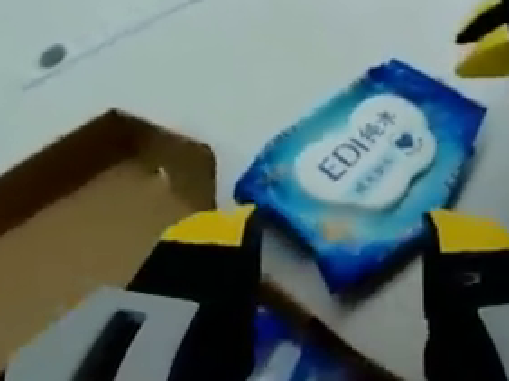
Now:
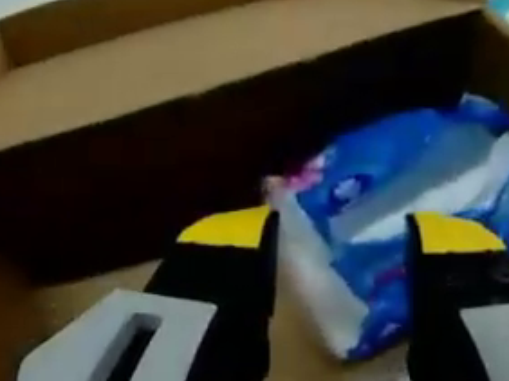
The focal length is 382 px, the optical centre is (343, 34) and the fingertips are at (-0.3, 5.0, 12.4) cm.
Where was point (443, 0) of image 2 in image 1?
[186, 205]
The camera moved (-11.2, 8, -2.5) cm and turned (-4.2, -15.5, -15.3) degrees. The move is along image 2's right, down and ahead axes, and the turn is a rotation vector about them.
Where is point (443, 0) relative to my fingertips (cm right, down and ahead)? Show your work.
Match in image 1: (186, 205)
Lens distortion: too large to triangulate
Estimated depth: about 22.5 cm
Right of the camera = (x - centre x) * depth / focal length = (443 - 343) * 22.5 / 382 = 5.9 cm
Down from the camera = (y - centre y) * depth / focal length = (0 - 34) * 22.5 / 382 = -2.0 cm
From the fingertips = (right, down, depth) - fingertips = (5.9, -2.0, 22.5) - (-0.3, 5.0, 12.4) = (6.2, -7.0, 10.1) cm
If I closed now, would that point be between the fingertips? no
